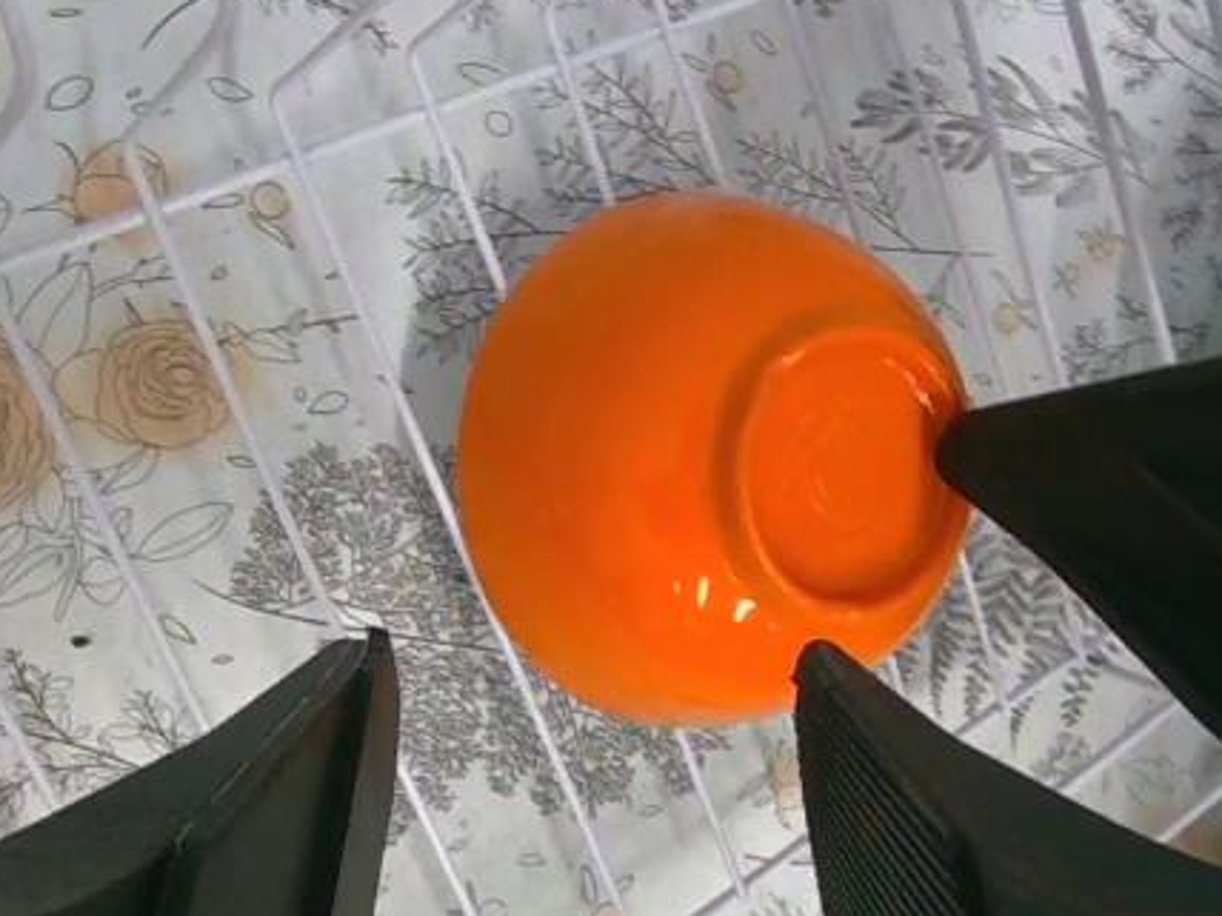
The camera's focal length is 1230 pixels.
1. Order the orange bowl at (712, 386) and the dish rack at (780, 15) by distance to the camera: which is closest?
The orange bowl
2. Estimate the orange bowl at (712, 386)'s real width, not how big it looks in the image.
9.1 centimeters
